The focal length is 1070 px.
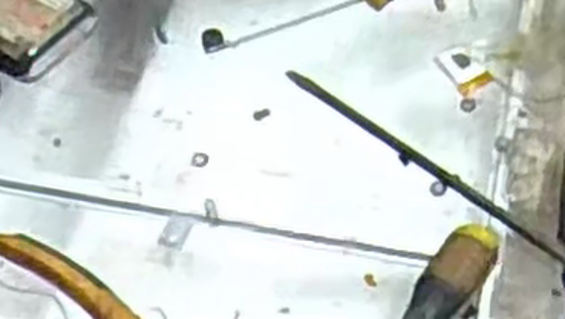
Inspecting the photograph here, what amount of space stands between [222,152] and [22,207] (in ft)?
0.341

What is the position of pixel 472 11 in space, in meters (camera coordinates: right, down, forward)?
(0.111, -0.087, 0.622)

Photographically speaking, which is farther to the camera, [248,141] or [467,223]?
[248,141]

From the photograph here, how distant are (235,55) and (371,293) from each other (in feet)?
0.548

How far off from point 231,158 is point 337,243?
0.257 feet

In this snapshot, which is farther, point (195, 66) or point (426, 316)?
point (195, 66)

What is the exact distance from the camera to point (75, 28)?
601 millimetres

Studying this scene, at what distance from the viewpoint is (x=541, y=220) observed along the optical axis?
1.686 ft

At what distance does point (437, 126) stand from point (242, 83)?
0.352 feet

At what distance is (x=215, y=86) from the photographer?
0.579 meters

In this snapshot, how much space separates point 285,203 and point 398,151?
0.208 ft

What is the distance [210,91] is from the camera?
577 millimetres

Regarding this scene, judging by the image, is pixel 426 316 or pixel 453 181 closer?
pixel 426 316

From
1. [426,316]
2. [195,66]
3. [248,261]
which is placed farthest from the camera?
[195,66]

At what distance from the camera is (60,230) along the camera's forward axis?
1.718 feet

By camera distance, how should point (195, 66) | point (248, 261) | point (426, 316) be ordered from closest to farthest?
point (426, 316)
point (248, 261)
point (195, 66)

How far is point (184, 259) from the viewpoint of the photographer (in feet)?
1.681

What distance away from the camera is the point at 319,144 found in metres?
0.553

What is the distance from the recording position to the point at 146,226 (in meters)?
0.527

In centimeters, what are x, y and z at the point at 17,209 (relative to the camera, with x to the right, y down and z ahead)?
(-13.0, 2.5, 53.2)

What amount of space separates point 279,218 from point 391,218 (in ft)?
0.184

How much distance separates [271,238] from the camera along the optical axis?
519 mm

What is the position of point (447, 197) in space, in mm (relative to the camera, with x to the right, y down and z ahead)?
(82, 19, 525)
